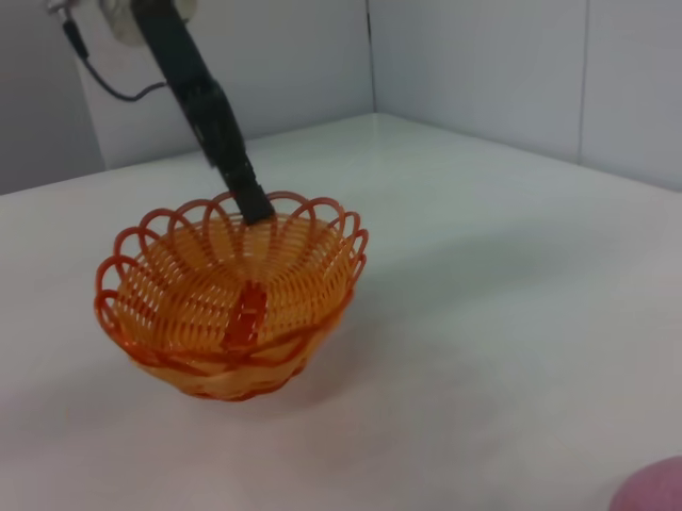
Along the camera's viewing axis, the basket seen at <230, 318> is 381 millimeters out.
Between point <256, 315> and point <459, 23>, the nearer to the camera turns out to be point <256, 315>.
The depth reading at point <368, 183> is 661 millimeters.
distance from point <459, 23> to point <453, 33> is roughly 17 millimeters
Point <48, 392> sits 375 millimeters from the camera.
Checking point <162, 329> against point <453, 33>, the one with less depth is point <162, 329>.
